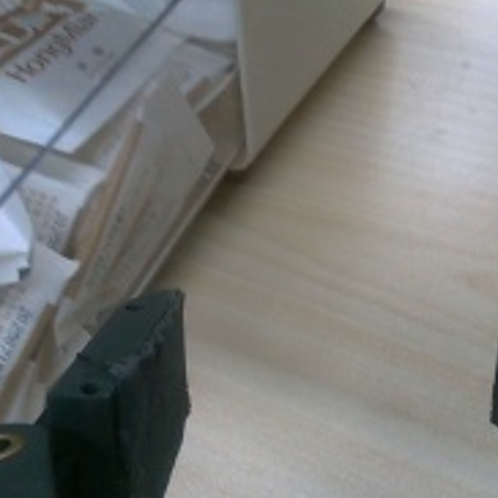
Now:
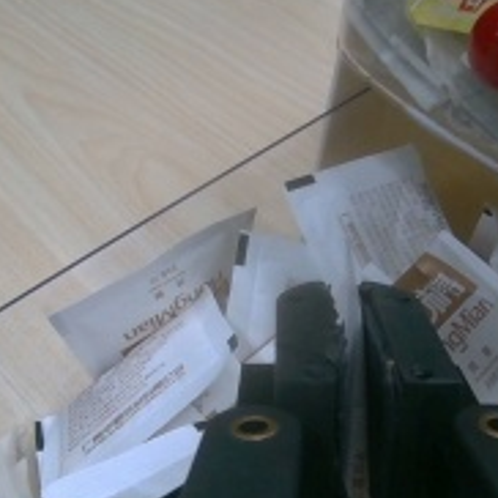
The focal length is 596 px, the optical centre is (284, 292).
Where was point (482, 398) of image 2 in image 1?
[98, 90]
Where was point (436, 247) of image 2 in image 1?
out of view
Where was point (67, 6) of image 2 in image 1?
out of view
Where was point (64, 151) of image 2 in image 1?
out of view
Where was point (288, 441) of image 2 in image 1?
on the gripper
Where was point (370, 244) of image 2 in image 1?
out of view
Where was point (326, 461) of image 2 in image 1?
on the gripper
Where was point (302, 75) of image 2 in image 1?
out of view
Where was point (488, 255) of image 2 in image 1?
out of view
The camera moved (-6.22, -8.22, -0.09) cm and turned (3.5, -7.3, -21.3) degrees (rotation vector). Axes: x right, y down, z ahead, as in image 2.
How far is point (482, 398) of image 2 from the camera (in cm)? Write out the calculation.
Same point in image 1: (98, 90)
Lens distortion: small
Without the rotation = (98, 90) rotated by (-3.5, 7.3, 21.3) degrees = (255, 96)
Parallax in y = 96 − 398 = -302 px
Pixels from centre = 96 − 292 = -196 px
Depth = (focal length × move down − pixels from centre × move ahead) ÷ parallax = (596 × (-8.22) − (-196) × (-0.09)) ÷ (-302) = (-4899.12 − 17.64) ÷ (-302) = -4916.76 ÷ (-302) = 16.3 cm
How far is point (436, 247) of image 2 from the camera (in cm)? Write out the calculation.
Same point in image 1: out of view, so can't triangulate
Estimated depth ≈ 18.8 cm
